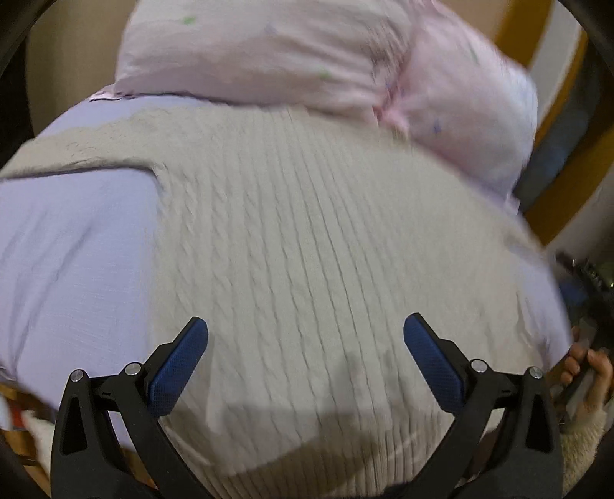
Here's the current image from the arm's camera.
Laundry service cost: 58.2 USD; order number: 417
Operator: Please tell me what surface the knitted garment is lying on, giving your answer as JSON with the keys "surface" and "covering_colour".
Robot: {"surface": "bed", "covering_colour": "pale lavender"}
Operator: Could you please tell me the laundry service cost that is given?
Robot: The laundry service cost is 58.2 USD.
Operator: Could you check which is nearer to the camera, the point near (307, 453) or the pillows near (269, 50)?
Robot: point near (307, 453)
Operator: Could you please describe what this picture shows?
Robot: A cream cable-knit sweater is laid out on a bed with pale pillows behind it, and the two dark jaws of a gripper reach in from the bottom while a hand is partly visible at the right edge.
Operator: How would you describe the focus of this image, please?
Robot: The image is somewhat soft, with blurring towards the edges.
